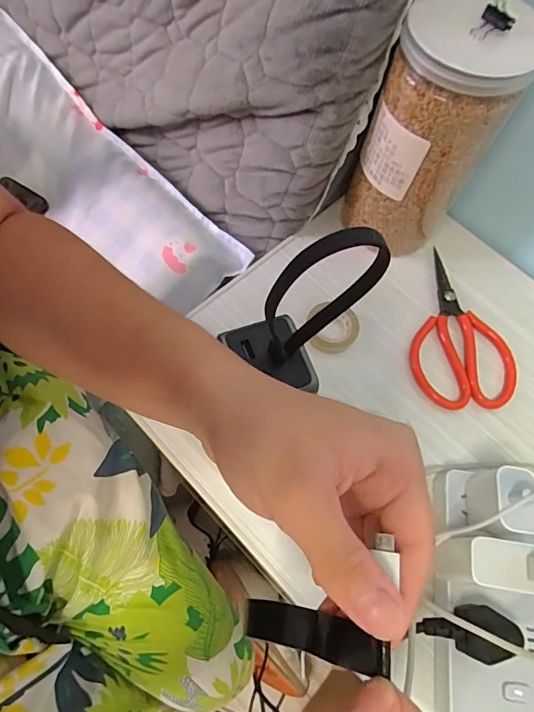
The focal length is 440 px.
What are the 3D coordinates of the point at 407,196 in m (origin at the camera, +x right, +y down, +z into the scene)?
(0.117, -0.133, 0.386)

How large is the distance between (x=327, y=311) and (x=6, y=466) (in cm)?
29.9

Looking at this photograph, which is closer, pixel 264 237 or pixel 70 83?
pixel 264 237

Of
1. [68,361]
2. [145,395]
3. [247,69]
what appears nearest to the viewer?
[145,395]

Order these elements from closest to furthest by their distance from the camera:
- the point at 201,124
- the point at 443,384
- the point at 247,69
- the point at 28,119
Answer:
the point at 247,69 → the point at 443,384 → the point at 201,124 → the point at 28,119

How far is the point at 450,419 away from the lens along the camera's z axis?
1.273 feet

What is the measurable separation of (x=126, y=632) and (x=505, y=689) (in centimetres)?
30.3

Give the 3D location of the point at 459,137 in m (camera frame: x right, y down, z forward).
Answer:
(0.137, -0.156, 0.333)

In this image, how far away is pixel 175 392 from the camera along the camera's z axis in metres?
0.205

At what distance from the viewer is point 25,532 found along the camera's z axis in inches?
13.66

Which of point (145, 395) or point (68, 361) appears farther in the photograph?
point (68, 361)

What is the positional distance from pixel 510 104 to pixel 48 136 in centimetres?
47.5

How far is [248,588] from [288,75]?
2.623ft

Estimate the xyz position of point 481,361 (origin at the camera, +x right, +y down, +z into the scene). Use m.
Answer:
(0.200, 0.007, 0.421)

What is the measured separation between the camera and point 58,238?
277 millimetres

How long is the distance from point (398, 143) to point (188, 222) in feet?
0.750

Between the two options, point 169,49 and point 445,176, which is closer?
point 445,176

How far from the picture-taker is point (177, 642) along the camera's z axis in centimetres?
38.4

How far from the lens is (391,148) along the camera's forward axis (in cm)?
36.1

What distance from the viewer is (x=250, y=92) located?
37.0 cm

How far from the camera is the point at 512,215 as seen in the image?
45.1 centimetres

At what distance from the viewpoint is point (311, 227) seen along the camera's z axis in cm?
46.2
